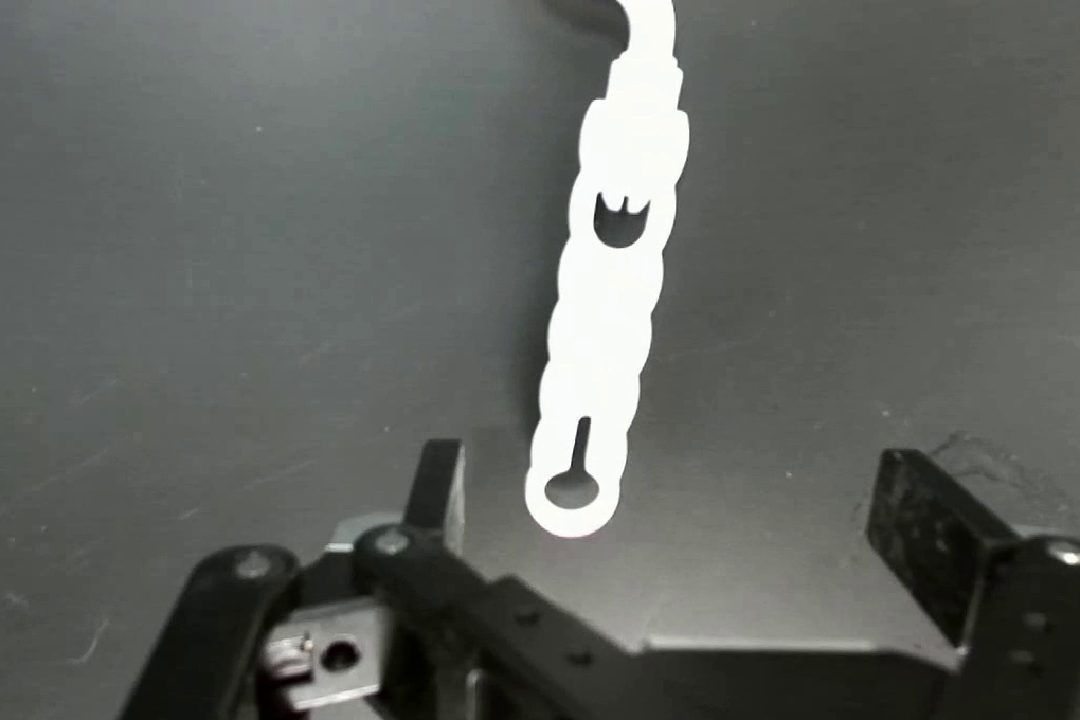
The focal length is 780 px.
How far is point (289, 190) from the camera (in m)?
0.174
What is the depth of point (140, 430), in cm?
18.8
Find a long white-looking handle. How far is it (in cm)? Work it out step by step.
Location: (633, 133)
Endpoints: (560, 259), (662, 276)
Size in pixels = √((662 − 560)² + (276 − 259)²) = 103 px
Real size ≈ 2.3 cm
Depth = focal length × real size ÷ size in pixels = 780 × 2.3 ÷ 103 = 17.4 cm
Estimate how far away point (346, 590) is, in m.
0.112
